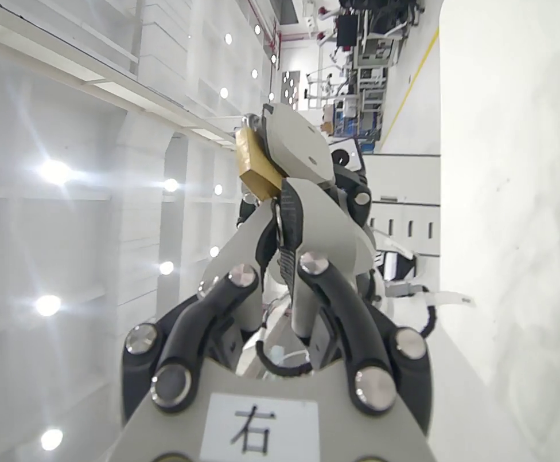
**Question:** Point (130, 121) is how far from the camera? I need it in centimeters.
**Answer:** 334

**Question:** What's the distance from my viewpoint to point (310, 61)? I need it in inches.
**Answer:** 229

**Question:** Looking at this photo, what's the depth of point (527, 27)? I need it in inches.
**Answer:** 10

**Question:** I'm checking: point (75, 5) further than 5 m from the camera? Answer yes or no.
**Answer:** No.

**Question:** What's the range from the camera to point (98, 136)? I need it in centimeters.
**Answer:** 305

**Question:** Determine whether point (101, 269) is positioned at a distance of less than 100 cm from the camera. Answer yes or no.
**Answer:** No.

